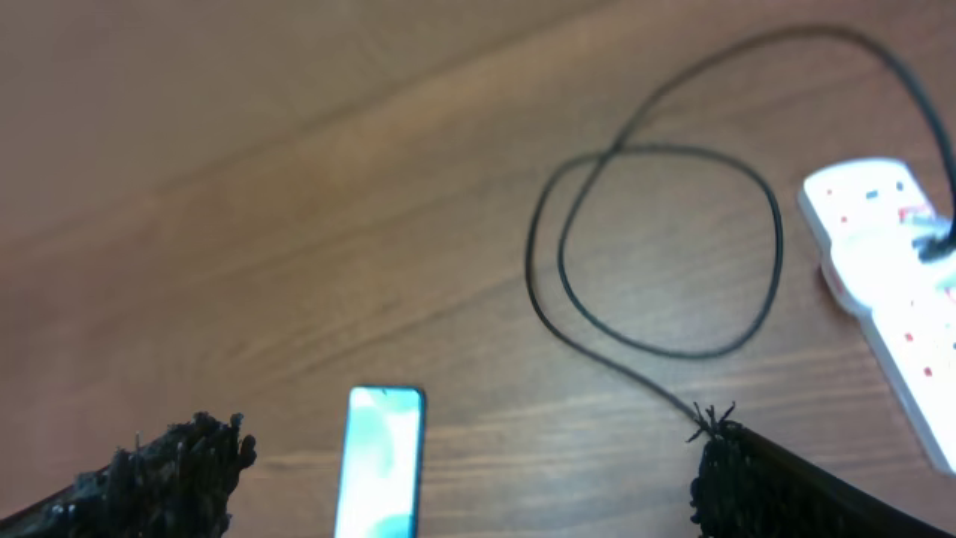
> Left or right: where is the power strip at (x=864, y=203) relative to the jaws?
Right
> Report the depth value at the power strip at (x=864, y=203). [meters]
0.33 m
